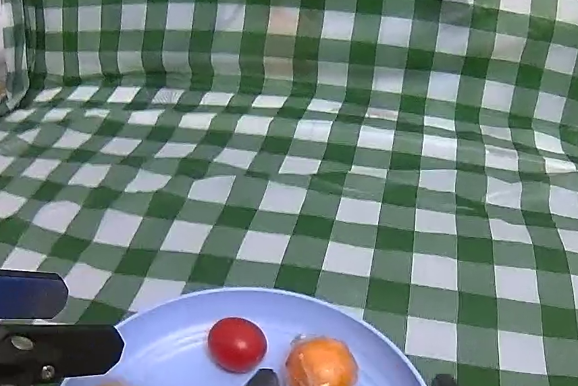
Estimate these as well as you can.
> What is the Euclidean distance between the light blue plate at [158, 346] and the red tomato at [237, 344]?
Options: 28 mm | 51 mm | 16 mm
51 mm
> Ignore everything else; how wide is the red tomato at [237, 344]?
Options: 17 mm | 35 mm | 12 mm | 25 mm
35 mm
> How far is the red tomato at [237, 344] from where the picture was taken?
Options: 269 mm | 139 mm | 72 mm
269 mm
